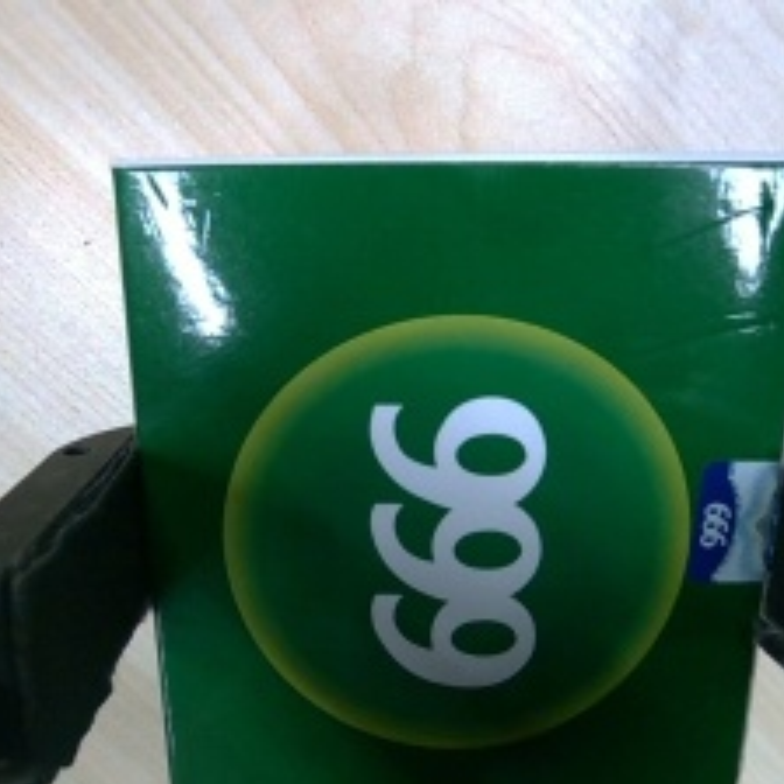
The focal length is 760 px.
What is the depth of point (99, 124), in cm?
14.9
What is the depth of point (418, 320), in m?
0.080
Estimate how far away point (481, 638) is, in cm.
8.9
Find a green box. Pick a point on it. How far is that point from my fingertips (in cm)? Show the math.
Where the fingertips would meet: pixel (439, 478), depth ≈ 11.2 cm
Green box: pixel (463, 351), depth ≈ 8.1 cm
Forward = object depth - fingertip depth = 8.1 - 11.2 = -3.1 cm
Right of the fingertips ≈ 0.0 cm
Down from the fingertips ≈ -1.6 cm
Distance = √(forward² + right² + down²) = √((-3.1)² + 0.0² + (-1.6)²) = 3.5 cm
